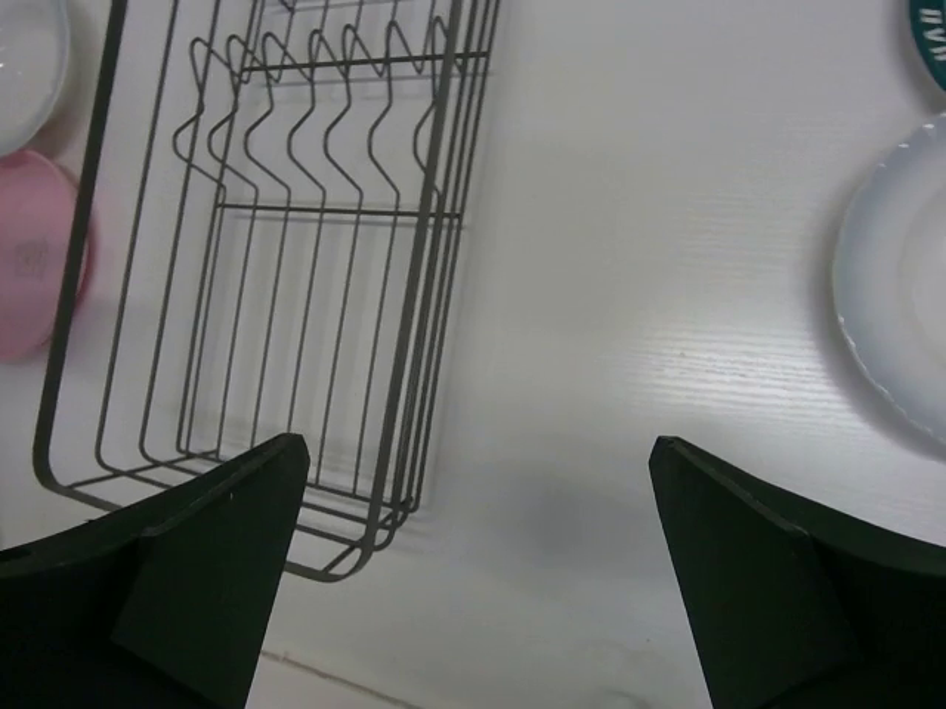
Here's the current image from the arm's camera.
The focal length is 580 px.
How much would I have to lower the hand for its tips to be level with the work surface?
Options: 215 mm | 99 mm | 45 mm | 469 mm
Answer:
215 mm
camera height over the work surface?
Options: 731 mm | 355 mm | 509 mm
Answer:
355 mm
